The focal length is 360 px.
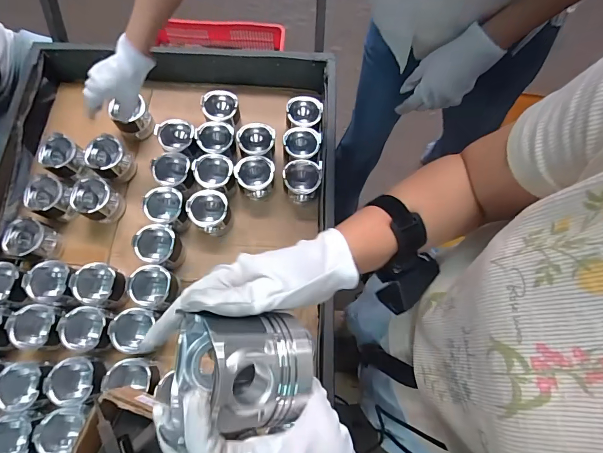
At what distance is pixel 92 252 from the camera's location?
79.7 centimetres

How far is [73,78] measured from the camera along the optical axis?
3.109 feet

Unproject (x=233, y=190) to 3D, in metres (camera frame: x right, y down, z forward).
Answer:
(-0.161, -0.084, 0.853)

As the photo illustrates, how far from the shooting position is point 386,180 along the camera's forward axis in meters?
1.670

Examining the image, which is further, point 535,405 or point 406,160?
point 406,160

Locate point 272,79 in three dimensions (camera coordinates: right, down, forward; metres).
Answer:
(-0.080, -0.399, 0.987)

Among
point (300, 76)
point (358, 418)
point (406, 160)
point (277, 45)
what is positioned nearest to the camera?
point (358, 418)

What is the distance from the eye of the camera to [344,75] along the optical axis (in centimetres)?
207.8

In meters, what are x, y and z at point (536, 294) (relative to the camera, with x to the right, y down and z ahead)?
(0.154, 0.044, 0.237)

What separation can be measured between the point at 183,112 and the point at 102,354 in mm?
600

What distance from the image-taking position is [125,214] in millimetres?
832

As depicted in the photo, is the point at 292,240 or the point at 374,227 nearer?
the point at 374,227

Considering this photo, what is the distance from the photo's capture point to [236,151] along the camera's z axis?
2.764 ft

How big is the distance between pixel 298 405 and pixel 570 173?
9.77 inches

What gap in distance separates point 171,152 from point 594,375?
2.602 ft

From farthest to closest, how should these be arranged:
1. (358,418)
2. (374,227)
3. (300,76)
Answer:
(300,76)
(358,418)
(374,227)

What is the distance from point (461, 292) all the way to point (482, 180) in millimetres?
109

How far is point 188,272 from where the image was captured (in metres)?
0.784

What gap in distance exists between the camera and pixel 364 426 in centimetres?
81.7

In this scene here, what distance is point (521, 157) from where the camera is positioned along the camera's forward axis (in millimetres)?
281

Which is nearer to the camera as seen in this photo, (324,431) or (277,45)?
(324,431)

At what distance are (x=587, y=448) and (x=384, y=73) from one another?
74.3 centimetres

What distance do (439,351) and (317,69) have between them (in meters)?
0.820
